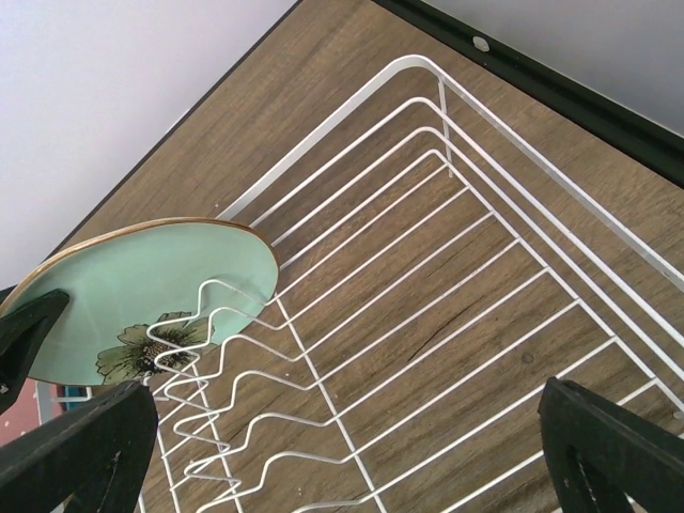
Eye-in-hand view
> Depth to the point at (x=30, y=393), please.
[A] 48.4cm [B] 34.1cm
[A] 48.4cm
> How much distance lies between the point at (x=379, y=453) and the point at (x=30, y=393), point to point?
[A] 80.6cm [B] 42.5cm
[B] 42.5cm
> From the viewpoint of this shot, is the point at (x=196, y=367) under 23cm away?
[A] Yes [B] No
[B] No
